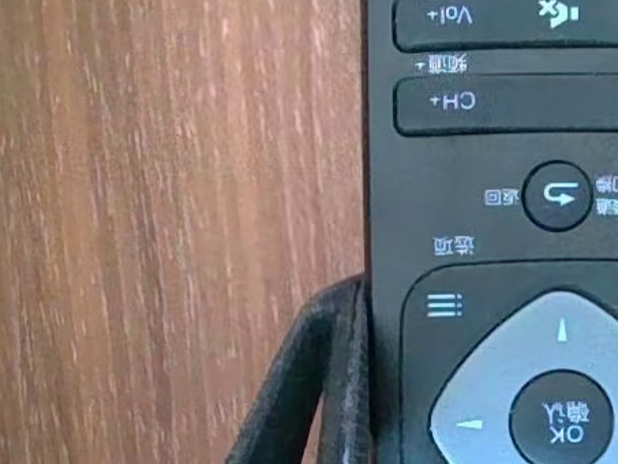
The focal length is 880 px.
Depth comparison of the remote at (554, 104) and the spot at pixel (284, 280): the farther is the spot at pixel (284, 280).
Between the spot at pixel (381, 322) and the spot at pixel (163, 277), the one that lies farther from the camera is the spot at pixel (163, 277).
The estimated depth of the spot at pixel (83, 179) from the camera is seventeen centimetres.
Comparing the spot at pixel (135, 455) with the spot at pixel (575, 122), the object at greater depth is the spot at pixel (135, 455).
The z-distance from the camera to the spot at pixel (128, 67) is sixteen centimetres.
